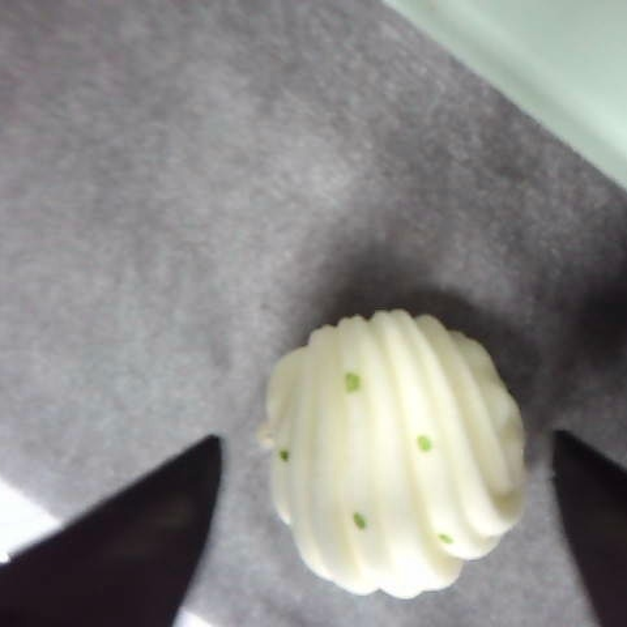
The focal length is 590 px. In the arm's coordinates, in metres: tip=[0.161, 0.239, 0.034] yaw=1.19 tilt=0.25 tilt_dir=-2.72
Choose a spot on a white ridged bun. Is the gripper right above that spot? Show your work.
White ridged bun: pixel (395, 451)
Spot straight below the gripper: (390, 453)
Offset right in the image ≈ 0.004 m
Offset up in the image ≈ 0.009 m
Image right, in the arm's axes = (cos(yaw), sin(yaw)) = (cos(1.19), sin(1.19)) = (0.372, 0.928)
Image up, in the arm's axes = (-sin(yaw), cos(yaw)) = (-0.928, 0.372)
Move = offset right × image right + offset up × image up = 0.004 × (0.372, 0.928) + 0.009 × (-0.928, 0.372) = (-0.007, 0.007) m
New position = tip + move = (0.161, 0.239) + (-0.007, 0.007) = (0.154, 0.246) m
Length of the move = √((-0.007)² + 0.007²) = 0.010 m
Lined up (within 0.02 m)? 0.010 < 0.02, so yes
